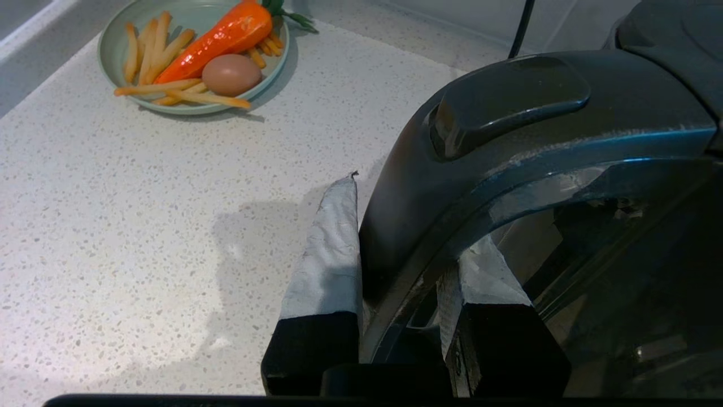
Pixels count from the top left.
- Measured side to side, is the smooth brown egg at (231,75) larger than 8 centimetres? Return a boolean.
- false
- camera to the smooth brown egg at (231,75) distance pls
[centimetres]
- 37.4 centimetres
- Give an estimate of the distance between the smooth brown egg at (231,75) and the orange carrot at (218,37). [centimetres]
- 5.5 centimetres
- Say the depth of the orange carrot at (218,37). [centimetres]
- 39.1 centimetres
